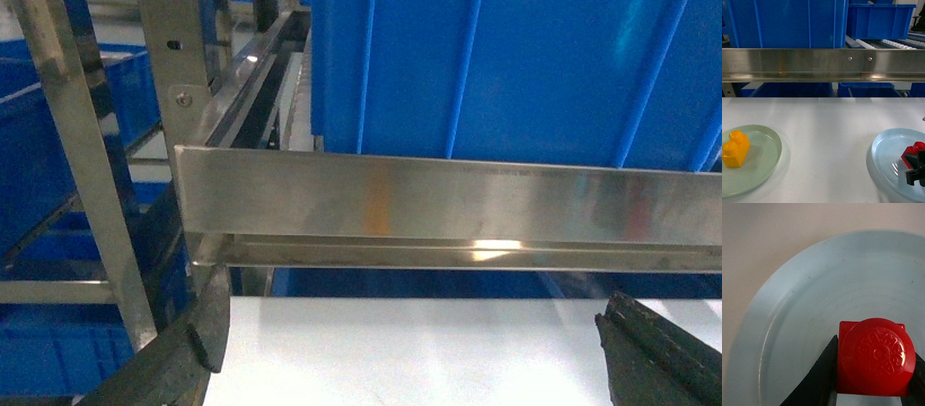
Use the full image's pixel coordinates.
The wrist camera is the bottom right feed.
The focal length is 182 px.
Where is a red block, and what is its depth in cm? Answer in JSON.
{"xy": [877, 358], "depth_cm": 6.7}
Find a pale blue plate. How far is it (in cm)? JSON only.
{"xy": [793, 306], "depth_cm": 14.3}
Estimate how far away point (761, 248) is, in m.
0.178
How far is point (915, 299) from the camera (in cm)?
14.0
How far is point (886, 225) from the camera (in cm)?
17.6
